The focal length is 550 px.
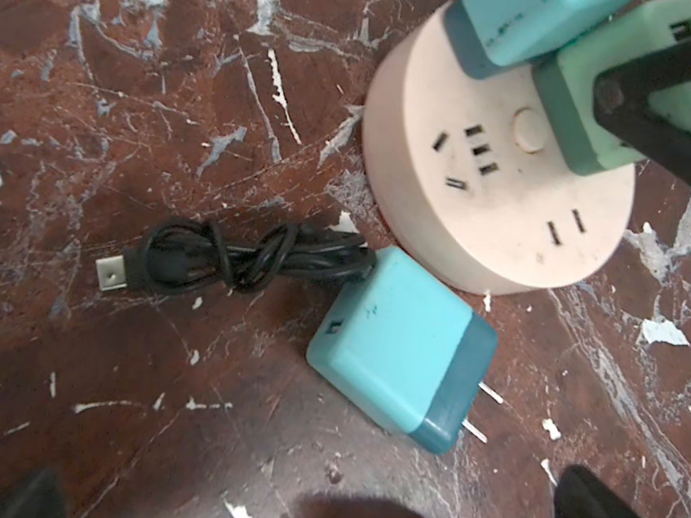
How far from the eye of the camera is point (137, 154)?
16.0 cm

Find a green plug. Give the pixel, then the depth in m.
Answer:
(574,94), 0.179 m

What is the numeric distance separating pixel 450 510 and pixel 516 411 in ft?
0.134

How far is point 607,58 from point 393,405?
0.119 m

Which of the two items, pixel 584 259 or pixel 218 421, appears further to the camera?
pixel 584 259

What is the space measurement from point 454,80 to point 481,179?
0.032m

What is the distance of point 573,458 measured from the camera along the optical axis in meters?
0.221

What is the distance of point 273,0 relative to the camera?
0.186 metres

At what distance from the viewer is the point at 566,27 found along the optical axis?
6.20 inches

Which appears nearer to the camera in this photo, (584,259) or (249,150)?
(249,150)

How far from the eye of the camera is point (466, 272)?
19.0cm

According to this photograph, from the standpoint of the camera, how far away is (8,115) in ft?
0.478

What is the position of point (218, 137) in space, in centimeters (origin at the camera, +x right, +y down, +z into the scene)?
(-4.2, -3.7, 17.2)

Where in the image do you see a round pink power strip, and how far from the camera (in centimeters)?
(503, 199), 18.5 centimeters

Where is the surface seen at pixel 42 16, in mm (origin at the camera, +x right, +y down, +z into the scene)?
(-91, -68, 151)

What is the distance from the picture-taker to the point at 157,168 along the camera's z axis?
0.534 ft

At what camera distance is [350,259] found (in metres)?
0.165

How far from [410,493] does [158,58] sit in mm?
155

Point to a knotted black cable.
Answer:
(231, 258)

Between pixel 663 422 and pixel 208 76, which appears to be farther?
pixel 663 422
